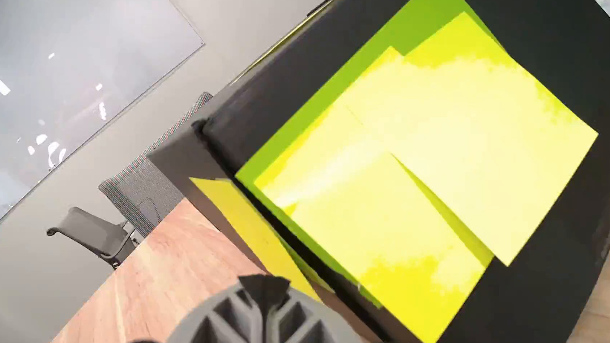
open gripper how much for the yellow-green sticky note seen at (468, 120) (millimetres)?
A grasp on the yellow-green sticky note seen at (468, 120) requires a jaw opening of about 75 millimetres.
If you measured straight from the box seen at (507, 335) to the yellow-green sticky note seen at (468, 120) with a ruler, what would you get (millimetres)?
Taking depth into account, the box seen at (507, 335) and the yellow-green sticky note seen at (468, 120) are 77 millimetres apart.
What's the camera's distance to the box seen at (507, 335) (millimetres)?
The box seen at (507, 335) has a depth from the camera of 111 millimetres.
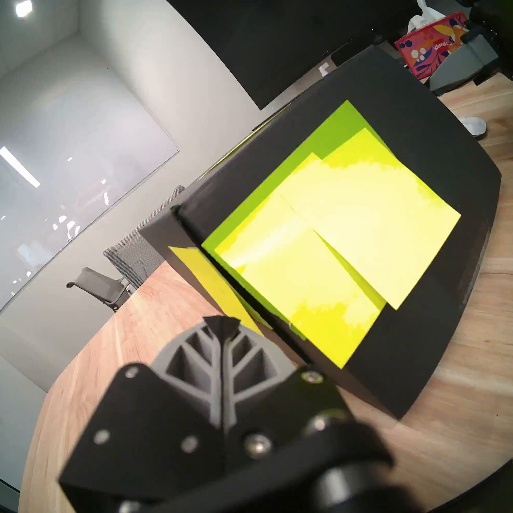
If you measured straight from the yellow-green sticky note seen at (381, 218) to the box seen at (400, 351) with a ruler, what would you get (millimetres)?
Taking depth into account, the yellow-green sticky note seen at (381, 218) and the box seen at (400, 351) are 67 millimetres apart.
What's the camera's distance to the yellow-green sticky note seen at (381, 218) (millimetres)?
The yellow-green sticky note seen at (381, 218) has a depth from the camera of 119 millimetres.
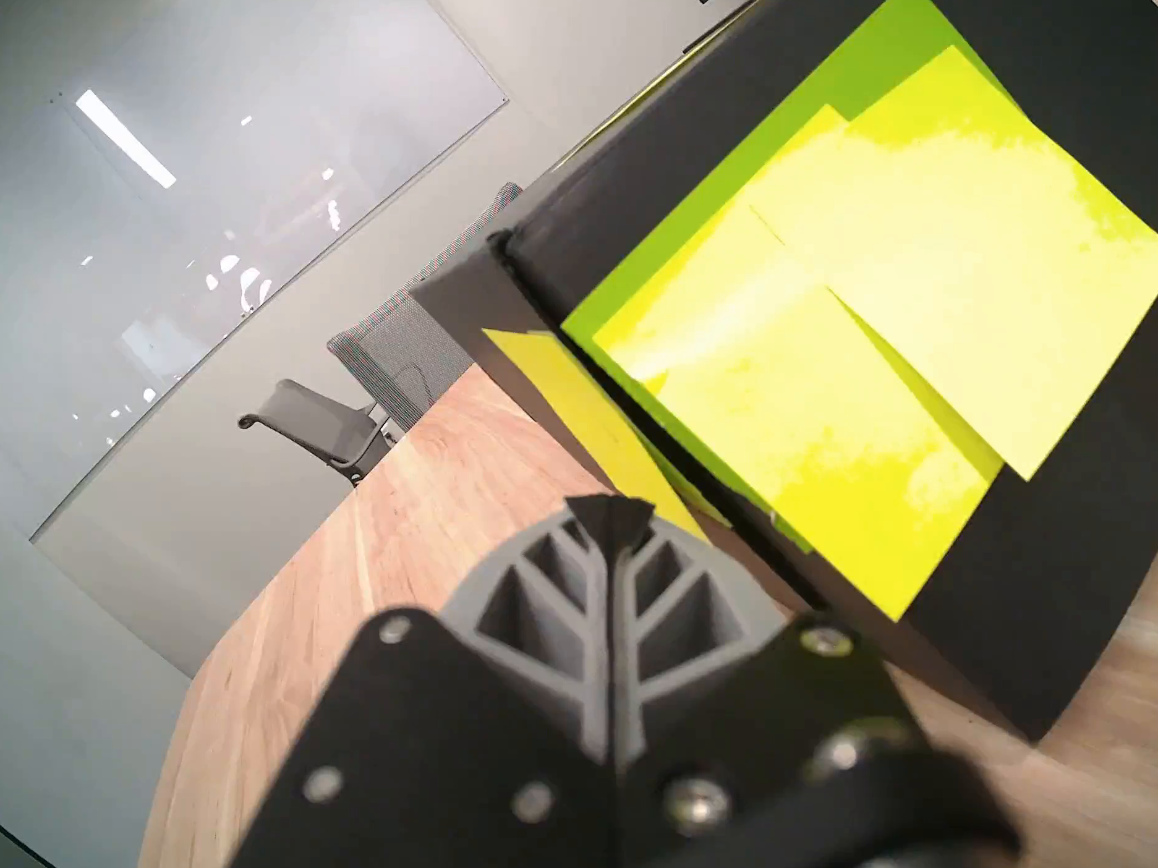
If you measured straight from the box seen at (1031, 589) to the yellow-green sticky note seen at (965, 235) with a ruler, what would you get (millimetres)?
Taking depth into account, the box seen at (1031, 589) and the yellow-green sticky note seen at (965, 235) are 74 millimetres apart.
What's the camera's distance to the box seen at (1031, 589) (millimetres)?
The box seen at (1031, 589) has a depth from the camera of 111 millimetres.
